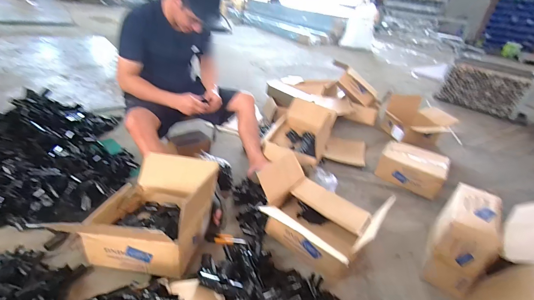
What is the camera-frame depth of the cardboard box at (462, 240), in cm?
100.4
